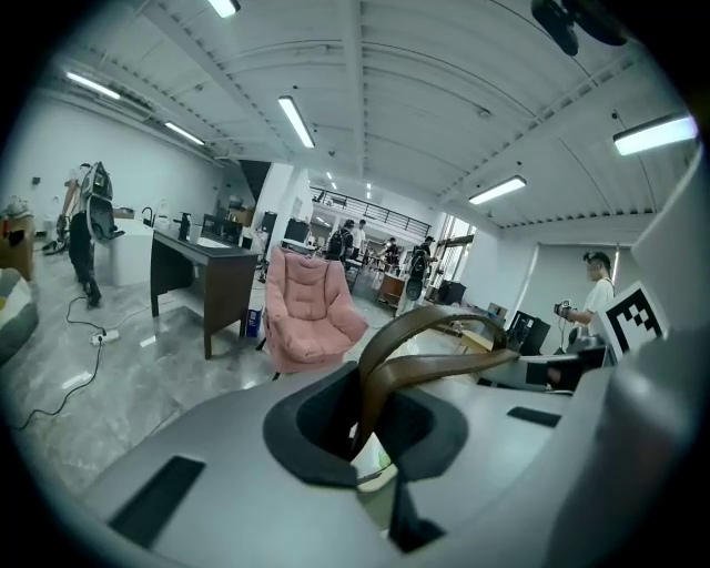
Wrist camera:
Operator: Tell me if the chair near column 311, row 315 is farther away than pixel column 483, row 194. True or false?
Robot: false
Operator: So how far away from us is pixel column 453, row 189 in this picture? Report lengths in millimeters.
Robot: approximately 2684 mm
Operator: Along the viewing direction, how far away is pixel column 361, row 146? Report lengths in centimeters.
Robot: approximately 233.4 cm
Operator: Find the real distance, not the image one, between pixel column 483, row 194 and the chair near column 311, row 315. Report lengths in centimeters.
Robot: approximately 284.1 cm
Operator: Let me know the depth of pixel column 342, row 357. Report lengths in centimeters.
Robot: approximately 105.0 cm
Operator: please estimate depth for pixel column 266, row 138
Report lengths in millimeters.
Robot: approximately 2412 mm
